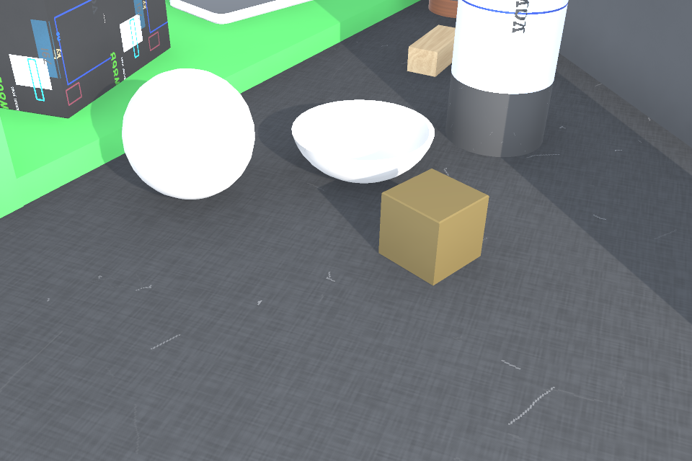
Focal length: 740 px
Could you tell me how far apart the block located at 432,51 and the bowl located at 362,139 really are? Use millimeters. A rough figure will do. 128
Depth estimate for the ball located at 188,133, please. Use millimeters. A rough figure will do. 350
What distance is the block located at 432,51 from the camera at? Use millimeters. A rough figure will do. 532
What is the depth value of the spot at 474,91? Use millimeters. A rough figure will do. 423
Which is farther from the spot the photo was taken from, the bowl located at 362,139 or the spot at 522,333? bowl located at 362,139
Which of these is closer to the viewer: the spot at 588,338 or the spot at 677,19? spot at 588,338
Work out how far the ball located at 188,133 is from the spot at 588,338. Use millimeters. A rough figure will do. 201
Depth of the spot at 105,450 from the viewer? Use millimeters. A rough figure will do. 254
